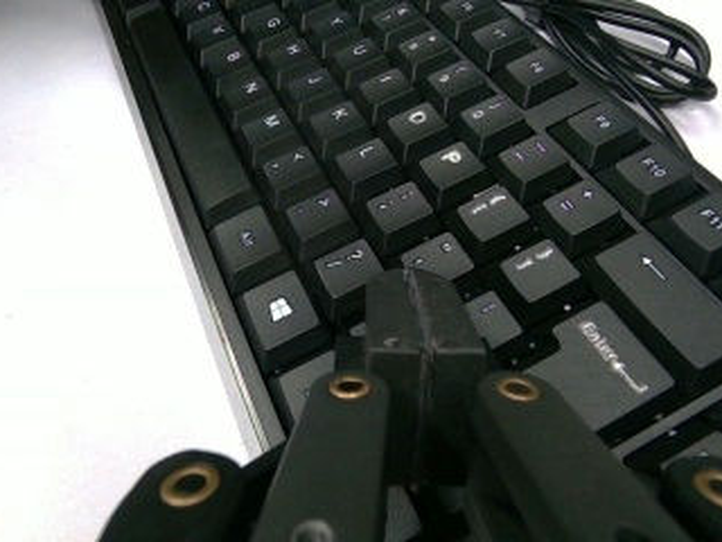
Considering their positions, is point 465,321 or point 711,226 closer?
point 465,321

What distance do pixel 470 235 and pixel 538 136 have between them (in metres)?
0.037

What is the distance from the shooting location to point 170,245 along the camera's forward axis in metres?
0.155

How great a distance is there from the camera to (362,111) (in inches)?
6.06

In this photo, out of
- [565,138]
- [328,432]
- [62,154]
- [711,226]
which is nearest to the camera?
[328,432]

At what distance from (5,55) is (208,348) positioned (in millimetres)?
190

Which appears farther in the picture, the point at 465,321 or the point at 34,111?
the point at 34,111

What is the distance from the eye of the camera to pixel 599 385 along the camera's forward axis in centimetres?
9.9

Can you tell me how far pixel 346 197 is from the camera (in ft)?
0.448

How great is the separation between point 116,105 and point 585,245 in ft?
0.591

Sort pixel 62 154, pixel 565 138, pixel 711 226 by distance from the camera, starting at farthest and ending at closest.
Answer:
1. pixel 62 154
2. pixel 565 138
3. pixel 711 226

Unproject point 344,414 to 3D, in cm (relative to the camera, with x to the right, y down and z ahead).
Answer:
(-0.2, 1.8, 6.2)

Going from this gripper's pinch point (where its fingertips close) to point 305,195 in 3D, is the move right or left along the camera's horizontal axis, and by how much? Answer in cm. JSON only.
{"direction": "left", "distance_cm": 2.3}

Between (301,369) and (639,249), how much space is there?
0.268 ft

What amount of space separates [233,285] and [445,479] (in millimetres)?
73

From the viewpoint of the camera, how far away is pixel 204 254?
0.438 ft

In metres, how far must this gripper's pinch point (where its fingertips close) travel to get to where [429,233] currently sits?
0.023

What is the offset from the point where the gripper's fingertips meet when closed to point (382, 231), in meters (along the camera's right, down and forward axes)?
(-0.002, -0.017, 0.012)

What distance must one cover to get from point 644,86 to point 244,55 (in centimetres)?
13.5

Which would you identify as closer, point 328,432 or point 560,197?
point 328,432

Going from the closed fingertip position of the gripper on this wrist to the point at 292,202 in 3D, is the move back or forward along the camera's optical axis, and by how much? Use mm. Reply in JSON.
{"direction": "forward", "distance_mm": 24}

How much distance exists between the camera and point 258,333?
0.116 meters

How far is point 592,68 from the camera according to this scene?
6.71 inches

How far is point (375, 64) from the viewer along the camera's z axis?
0.518 feet

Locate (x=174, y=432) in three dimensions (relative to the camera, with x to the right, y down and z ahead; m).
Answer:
(-0.048, 0.041, 0.124)

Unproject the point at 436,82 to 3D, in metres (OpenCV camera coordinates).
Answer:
(0.023, -0.057, 0.149)

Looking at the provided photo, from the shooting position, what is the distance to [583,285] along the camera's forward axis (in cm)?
11.2
